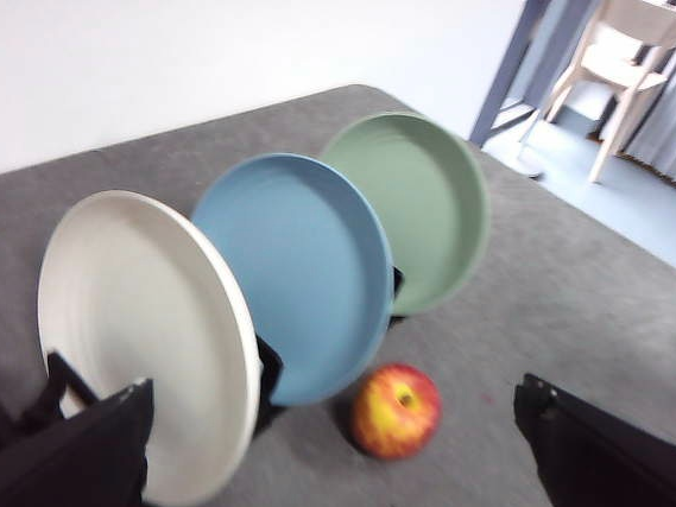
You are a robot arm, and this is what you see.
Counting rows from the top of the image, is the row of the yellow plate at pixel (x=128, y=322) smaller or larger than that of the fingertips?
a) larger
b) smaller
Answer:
b
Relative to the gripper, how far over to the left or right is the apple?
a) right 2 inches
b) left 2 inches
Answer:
a
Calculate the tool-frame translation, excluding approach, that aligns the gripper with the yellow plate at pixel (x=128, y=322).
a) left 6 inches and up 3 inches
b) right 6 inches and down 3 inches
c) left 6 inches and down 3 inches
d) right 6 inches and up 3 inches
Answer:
c
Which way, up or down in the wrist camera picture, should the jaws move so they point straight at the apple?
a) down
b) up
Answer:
a
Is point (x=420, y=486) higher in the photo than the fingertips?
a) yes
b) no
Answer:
b
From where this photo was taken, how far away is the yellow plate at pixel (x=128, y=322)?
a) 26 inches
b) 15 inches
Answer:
b
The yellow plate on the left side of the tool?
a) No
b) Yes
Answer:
b
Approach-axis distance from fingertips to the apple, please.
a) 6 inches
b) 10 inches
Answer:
b
